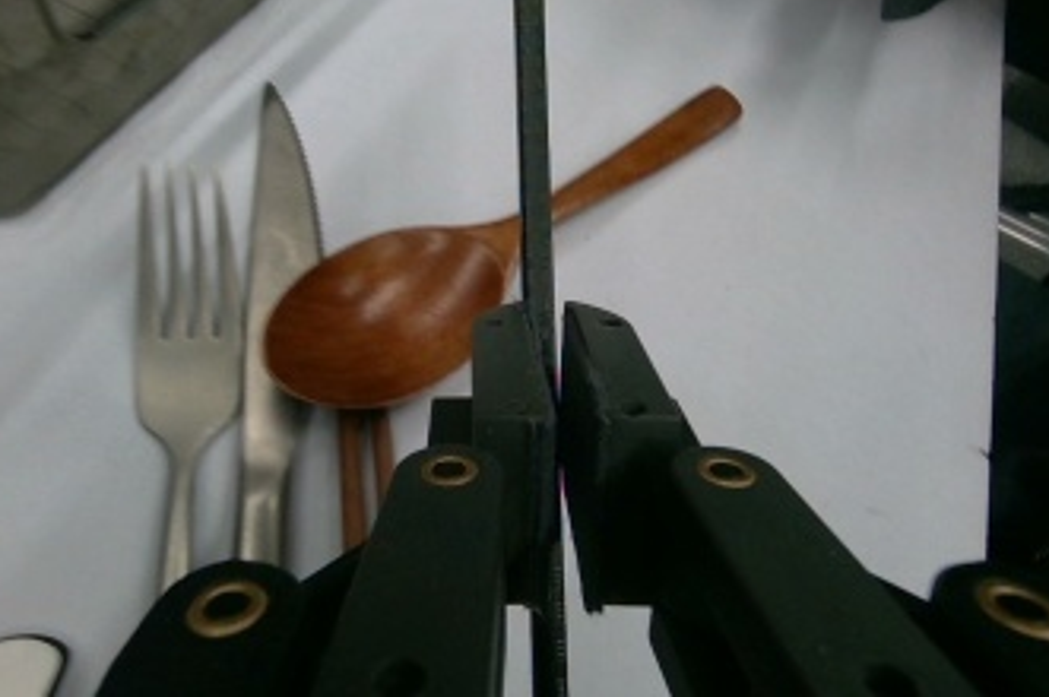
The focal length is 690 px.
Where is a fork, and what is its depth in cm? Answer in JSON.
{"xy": [188, 331], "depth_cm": 16.6}
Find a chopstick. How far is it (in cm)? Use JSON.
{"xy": [359, 419], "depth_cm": 16.3}
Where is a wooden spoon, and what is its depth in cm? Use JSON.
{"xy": [375, 315], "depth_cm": 16.0}
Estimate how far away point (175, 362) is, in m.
0.161
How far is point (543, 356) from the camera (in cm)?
9.9
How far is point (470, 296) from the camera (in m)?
0.169
